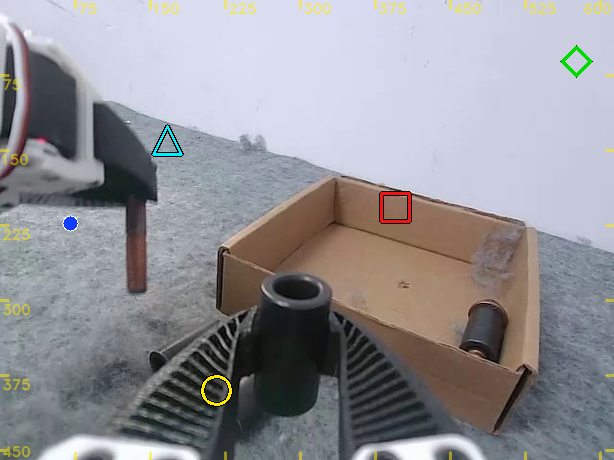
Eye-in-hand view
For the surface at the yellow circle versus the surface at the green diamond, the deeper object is the surface at the green diamond.
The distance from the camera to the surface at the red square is 36.5 cm.
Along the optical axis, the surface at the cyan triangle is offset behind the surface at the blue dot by 19.1 cm.
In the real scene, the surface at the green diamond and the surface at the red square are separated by 19.2 cm, point to point.
